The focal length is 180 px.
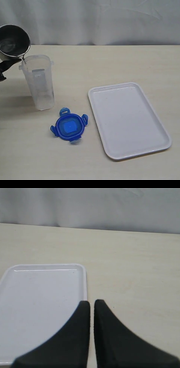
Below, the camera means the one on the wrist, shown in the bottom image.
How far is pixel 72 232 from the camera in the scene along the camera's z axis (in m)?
0.691

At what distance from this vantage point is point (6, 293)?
0.411 m

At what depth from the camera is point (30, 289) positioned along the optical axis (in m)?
0.424

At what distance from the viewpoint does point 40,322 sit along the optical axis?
349 millimetres

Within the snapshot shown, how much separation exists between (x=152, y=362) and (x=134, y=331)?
0.298m

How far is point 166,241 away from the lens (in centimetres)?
62.8

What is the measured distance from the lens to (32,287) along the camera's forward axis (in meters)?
0.429

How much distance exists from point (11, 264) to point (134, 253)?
35.7cm

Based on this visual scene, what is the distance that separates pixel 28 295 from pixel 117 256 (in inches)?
10.88

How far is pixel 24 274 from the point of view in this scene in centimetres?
46.7

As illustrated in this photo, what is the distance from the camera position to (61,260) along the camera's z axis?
0.523 metres

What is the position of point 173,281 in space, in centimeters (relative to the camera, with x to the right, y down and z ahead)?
(20.0, 0.7, 45.4)

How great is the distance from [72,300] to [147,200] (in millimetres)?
467

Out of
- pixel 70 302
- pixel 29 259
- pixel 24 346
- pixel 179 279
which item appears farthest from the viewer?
pixel 29 259

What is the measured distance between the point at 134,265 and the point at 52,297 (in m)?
0.242

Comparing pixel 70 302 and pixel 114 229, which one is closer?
pixel 70 302

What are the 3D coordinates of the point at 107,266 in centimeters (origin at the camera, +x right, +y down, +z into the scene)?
(4.6, -3.2, 50.4)

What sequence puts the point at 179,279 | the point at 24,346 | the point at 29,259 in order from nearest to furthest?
the point at 24,346, the point at 179,279, the point at 29,259

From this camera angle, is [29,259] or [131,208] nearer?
[29,259]

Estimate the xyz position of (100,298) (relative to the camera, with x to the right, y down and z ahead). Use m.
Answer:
(0.023, 0.044, 0.402)

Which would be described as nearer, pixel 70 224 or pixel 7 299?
pixel 7 299

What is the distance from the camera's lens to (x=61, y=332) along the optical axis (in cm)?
7.8

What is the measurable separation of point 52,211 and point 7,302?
1.459ft
